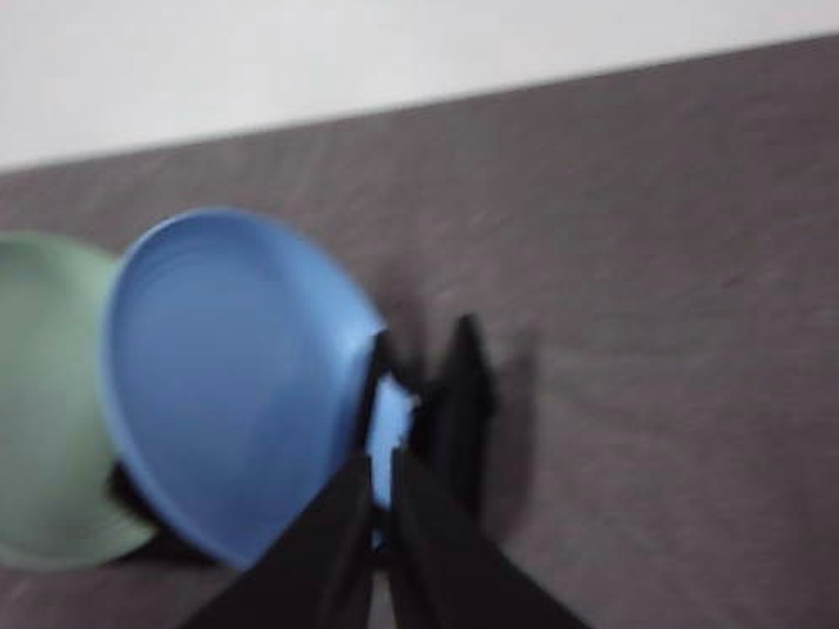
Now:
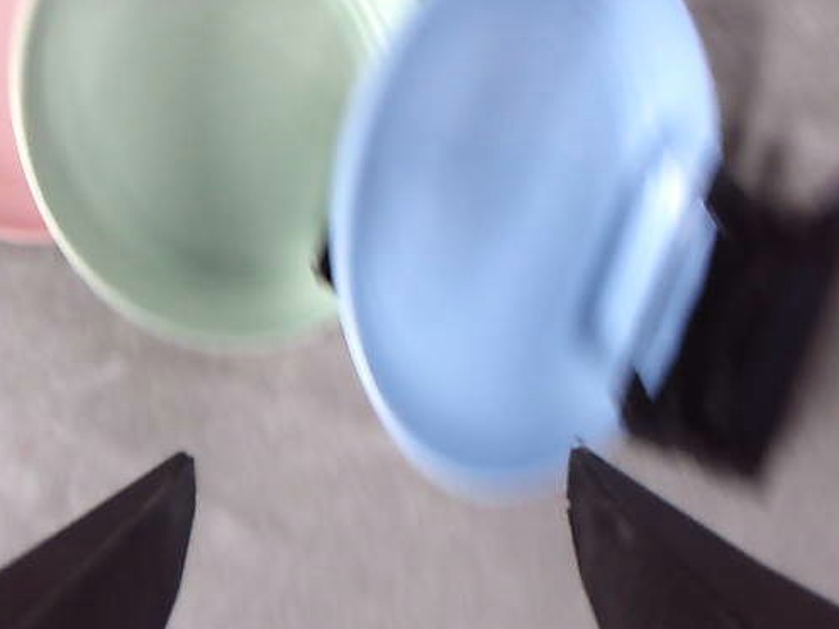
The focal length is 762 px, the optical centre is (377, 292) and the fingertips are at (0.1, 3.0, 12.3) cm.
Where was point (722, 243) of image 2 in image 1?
[418, 408]
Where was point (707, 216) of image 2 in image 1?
[399, 388]
